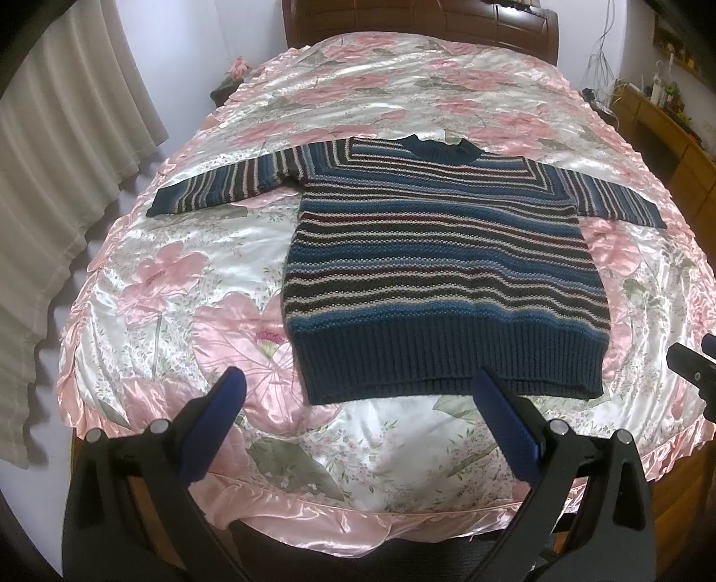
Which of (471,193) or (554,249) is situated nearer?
(554,249)

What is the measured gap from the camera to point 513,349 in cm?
29.2

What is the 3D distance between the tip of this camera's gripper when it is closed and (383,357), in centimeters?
17.4

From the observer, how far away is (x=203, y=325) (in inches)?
12.67

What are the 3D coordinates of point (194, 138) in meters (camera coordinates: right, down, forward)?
(-0.534, -0.505, 0.666)

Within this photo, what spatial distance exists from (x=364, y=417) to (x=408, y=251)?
0.226 meters

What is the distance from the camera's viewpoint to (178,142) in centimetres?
115.5

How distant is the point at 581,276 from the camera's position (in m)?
0.335

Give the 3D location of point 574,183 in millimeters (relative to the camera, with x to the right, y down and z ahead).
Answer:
(504, -261, 458)

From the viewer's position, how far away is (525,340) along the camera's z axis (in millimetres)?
295

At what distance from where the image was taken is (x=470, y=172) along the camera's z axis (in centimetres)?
50.1

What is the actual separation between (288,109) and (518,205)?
729mm

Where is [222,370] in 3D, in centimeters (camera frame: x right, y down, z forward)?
(-16.8, 9.3, 29.7)

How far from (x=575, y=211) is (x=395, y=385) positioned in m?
0.507

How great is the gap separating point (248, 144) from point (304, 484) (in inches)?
28.80

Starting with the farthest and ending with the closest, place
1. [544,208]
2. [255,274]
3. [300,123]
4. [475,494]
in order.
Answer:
[300,123] → [544,208] → [255,274] → [475,494]

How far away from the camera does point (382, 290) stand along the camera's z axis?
1.118 ft

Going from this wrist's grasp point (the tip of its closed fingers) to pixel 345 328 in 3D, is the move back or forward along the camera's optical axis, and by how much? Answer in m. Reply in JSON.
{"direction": "forward", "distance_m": 0.185}

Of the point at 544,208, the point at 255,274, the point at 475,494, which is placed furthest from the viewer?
the point at 544,208

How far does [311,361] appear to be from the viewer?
29.8 cm

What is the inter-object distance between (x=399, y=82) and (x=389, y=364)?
101.6cm

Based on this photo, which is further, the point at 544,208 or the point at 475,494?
the point at 544,208

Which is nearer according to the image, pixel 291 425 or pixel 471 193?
pixel 291 425

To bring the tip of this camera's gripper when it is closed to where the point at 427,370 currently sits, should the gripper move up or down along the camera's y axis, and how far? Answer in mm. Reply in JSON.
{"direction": "down", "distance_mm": 50}

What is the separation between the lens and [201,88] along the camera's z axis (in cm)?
117.3

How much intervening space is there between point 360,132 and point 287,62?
0.921m

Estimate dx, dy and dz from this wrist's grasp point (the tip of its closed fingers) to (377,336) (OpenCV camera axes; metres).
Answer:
(0.020, 0.013, 0.180)
